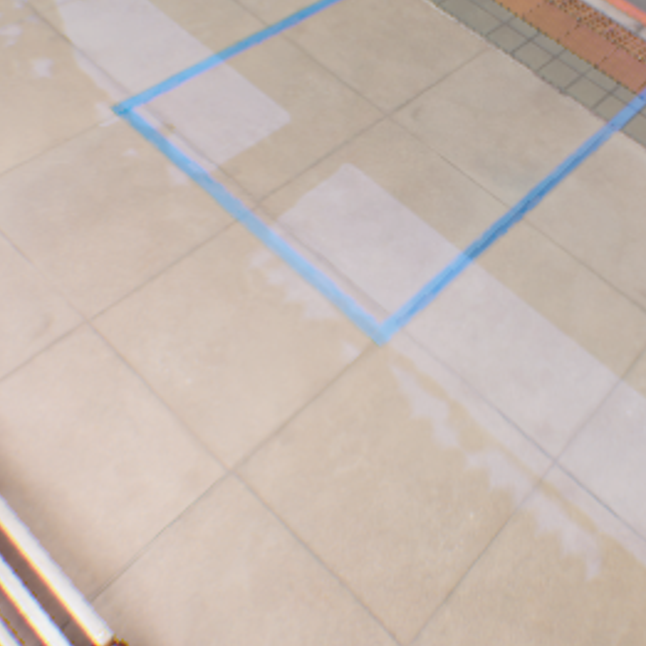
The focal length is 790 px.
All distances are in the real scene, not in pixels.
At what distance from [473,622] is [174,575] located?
1.76m

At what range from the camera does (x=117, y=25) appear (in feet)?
24.6

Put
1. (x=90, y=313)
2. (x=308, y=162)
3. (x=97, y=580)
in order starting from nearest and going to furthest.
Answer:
(x=97, y=580) < (x=90, y=313) < (x=308, y=162)

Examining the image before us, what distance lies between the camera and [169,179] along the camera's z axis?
663cm

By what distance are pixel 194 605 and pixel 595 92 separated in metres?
5.52

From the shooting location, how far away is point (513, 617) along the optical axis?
504 cm

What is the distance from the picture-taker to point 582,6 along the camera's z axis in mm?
7982

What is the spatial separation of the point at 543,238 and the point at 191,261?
278cm

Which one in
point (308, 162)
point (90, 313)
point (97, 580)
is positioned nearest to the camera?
point (97, 580)

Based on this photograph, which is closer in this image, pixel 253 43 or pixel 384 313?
pixel 384 313

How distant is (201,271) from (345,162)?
1527mm

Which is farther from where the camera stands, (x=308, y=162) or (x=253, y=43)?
(x=253, y=43)

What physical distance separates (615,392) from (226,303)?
2.91m

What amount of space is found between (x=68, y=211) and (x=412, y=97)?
9.95ft

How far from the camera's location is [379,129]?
695cm

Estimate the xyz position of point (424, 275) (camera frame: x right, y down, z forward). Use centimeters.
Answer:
(80, -39, 621)

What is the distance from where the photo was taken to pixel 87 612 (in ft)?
14.8

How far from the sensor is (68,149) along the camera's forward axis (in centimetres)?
675

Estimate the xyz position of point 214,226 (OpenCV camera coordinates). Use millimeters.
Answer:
(-808, -793, 6408)

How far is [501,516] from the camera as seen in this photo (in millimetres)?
5322

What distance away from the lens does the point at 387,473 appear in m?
5.46

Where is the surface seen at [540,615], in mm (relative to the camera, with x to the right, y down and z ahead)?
(1346, 1717, 5042)

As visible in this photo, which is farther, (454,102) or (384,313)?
(454,102)
